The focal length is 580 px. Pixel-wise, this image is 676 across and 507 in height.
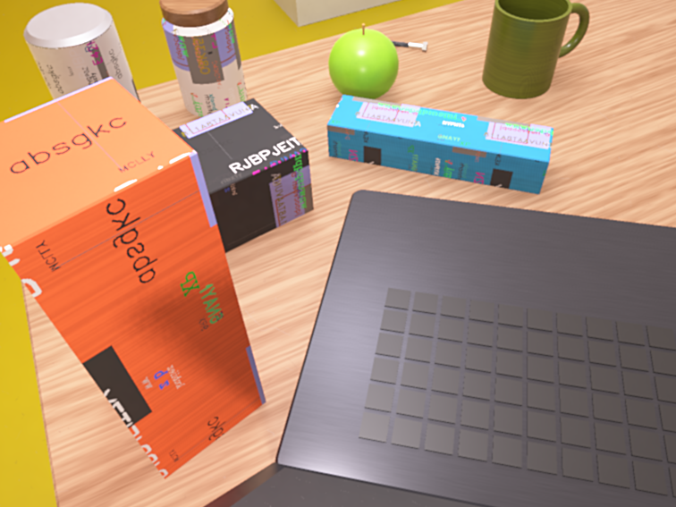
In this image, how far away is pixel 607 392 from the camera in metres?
0.347

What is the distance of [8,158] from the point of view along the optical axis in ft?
0.705

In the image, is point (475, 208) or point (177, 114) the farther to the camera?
point (177, 114)

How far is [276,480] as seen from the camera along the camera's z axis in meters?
0.282

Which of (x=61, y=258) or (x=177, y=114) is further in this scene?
(x=177, y=114)

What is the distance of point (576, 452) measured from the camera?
32.3 centimetres

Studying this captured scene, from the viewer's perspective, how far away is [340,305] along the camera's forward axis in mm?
397

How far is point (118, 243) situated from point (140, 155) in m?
0.034

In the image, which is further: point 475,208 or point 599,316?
point 475,208

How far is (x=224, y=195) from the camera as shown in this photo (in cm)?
41.0

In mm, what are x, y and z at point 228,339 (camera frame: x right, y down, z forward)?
(-56, 44, 297)

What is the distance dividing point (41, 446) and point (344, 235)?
816mm

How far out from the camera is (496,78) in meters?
0.565

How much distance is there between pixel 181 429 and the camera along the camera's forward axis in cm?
31.6

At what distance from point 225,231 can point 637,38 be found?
0.515 meters

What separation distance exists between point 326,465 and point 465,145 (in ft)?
0.901

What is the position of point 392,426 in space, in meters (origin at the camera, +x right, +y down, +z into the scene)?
(0.032, 0.102, 0.338)
